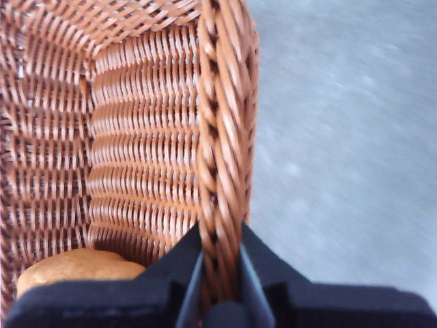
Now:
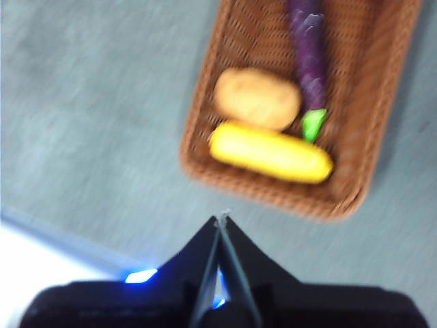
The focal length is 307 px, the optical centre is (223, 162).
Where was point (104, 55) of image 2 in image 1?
hidden
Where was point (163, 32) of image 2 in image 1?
hidden
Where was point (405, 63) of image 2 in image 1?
out of view
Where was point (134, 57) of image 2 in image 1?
hidden
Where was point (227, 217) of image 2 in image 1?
on the gripper
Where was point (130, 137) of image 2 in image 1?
hidden
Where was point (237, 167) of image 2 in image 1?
out of view
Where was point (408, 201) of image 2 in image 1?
out of view
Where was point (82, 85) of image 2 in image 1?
hidden
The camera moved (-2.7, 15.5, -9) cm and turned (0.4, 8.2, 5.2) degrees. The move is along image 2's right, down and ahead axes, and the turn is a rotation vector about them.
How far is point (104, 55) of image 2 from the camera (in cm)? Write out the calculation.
In image 1: hidden, so can't triangulate
Depth by eye ≈ 46.7 cm
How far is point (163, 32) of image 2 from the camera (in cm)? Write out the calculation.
In image 1: hidden, so can't triangulate
Depth by eye ≈ 44.1 cm
